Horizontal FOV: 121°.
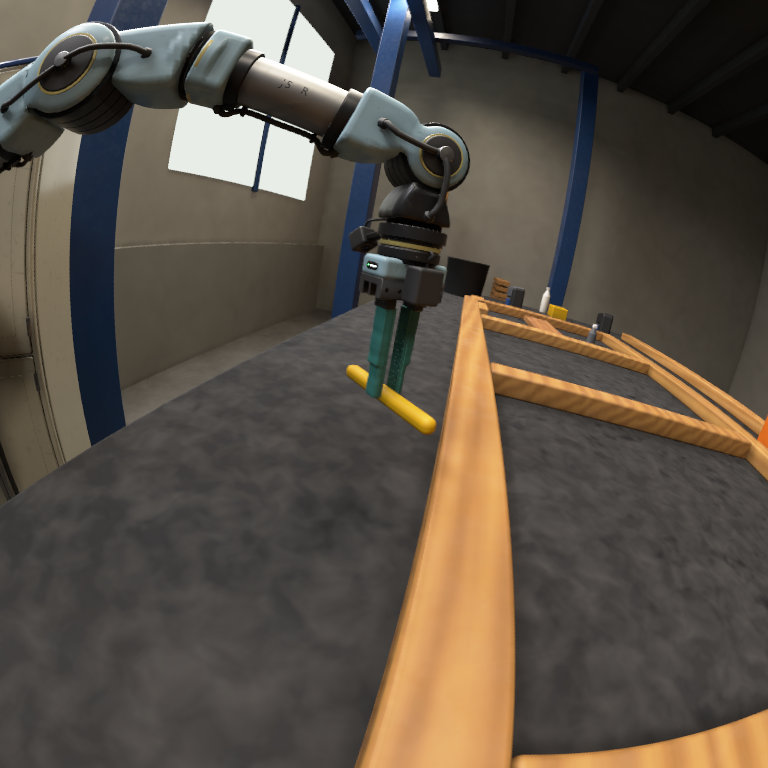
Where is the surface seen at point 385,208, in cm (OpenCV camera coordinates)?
(0.1, -17.0, 32.6)

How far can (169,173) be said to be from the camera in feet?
6.96

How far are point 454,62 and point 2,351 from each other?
6.03 meters

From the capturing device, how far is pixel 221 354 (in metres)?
3.11

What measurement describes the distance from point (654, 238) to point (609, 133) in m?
1.68

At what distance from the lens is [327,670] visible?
224 mm

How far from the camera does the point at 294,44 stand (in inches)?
106.52

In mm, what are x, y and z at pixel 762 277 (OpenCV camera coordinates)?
(6335, -1782, 3511)

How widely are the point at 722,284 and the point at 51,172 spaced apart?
7.01 meters

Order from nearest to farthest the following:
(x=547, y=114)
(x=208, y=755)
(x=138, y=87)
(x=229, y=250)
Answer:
(x=208, y=755) → (x=138, y=87) → (x=229, y=250) → (x=547, y=114)

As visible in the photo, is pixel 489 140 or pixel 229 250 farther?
pixel 489 140

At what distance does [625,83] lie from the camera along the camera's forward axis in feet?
9.98

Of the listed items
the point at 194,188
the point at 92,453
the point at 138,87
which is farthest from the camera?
the point at 194,188

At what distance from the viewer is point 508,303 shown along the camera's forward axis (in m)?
2.74

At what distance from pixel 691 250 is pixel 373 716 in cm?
637.2

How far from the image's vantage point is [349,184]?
4821mm

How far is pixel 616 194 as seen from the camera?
3.96 m

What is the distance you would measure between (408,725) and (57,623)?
0.30m

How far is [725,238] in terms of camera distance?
141.48 inches

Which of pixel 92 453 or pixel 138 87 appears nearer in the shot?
pixel 138 87

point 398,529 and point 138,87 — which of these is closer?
point 138,87

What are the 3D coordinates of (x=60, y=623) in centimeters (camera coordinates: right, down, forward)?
(-27.8, 20.6, 17.3)

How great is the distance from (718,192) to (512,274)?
3958 mm
